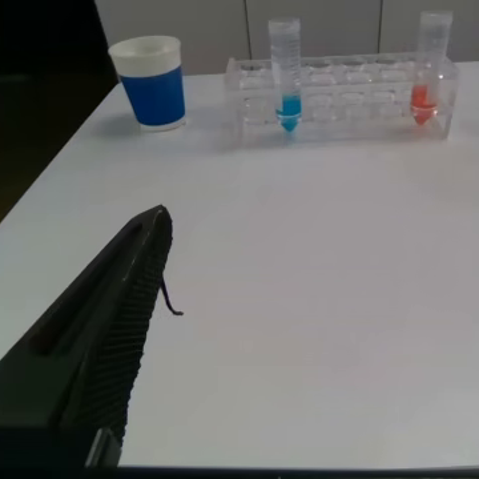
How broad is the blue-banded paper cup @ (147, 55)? 6.4 cm, roughly.
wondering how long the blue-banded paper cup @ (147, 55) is Maybe 10.4 cm.
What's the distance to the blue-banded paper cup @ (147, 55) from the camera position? Its depth is about 44.9 cm.
